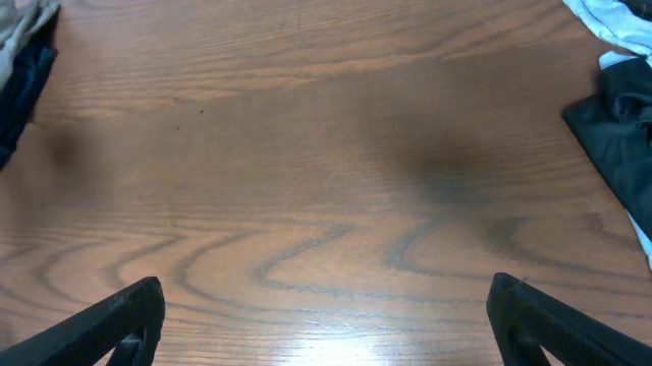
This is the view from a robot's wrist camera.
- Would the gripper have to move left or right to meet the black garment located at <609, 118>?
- Right.
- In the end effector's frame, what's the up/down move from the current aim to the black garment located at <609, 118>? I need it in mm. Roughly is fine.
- Up by 3mm.
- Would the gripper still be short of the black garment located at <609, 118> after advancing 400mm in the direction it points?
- No.
